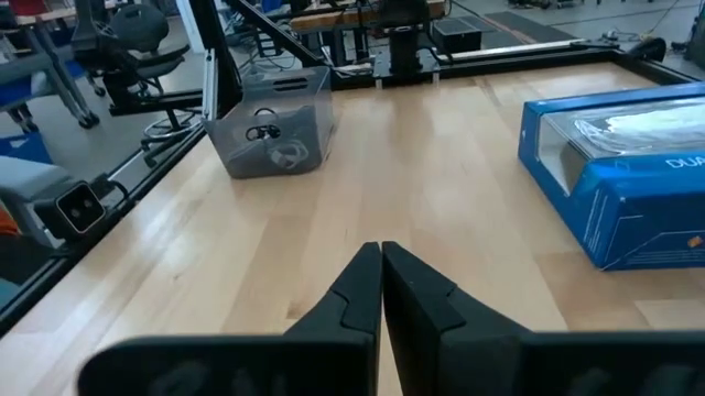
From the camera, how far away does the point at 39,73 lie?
119.88 inches

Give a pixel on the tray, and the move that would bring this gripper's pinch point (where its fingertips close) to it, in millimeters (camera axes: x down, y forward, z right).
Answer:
[275, 139], offset (-88, 310, -99)

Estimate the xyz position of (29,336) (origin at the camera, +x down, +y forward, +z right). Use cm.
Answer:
(11.1, 28.3, -25.8)

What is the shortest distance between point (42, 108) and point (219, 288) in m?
5.46

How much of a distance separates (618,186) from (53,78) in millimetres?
4121

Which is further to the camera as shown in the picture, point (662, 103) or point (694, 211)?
point (662, 103)

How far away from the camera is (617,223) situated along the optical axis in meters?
0.23

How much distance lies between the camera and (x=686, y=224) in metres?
0.23

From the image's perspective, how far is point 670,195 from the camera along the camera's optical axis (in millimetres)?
216

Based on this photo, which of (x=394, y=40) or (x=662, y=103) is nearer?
(x=662, y=103)

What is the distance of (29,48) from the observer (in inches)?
117.18

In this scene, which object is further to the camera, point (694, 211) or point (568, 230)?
point (568, 230)

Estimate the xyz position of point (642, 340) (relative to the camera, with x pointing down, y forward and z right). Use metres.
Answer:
(0.014, 0.035, 0.029)

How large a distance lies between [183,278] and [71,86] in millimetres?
3905

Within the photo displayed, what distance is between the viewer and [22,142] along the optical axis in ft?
8.14

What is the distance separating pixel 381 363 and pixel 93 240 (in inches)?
13.72

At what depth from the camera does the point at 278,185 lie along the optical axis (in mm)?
428

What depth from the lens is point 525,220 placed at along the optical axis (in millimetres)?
315
